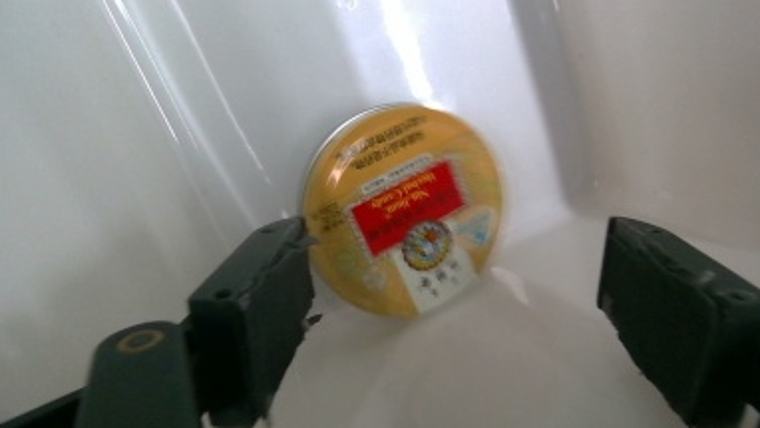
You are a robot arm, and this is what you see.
Before I do anything, I need to know how wide the round yellow tin at column 408, row 208 is.
[a] 4.3 cm [b] 7.6 cm
[b]
Give me the depth of the round yellow tin at column 408, row 208.
[a] 30.9 cm [b] 16.3 cm [c] 8.6 cm
[b]
